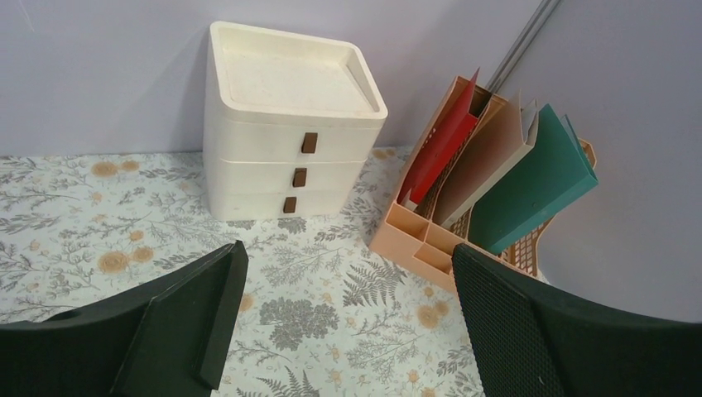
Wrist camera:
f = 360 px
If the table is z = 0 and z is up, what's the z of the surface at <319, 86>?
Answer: Approximately 241 mm.
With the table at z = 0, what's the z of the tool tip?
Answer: Approximately 436 mm.
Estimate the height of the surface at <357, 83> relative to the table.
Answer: Approximately 244 mm.
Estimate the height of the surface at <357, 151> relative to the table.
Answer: Approximately 176 mm.
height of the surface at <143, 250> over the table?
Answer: Approximately 0 mm.
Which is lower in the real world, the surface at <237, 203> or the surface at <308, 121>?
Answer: The surface at <237, 203>.
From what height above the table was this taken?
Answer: Approximately 552 mm.
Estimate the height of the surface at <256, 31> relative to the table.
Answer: Approximately 278 mm.
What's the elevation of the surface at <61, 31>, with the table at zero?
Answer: Approximately 233 mm.
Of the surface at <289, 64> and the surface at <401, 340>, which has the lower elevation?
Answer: The surface at <401, 340>.
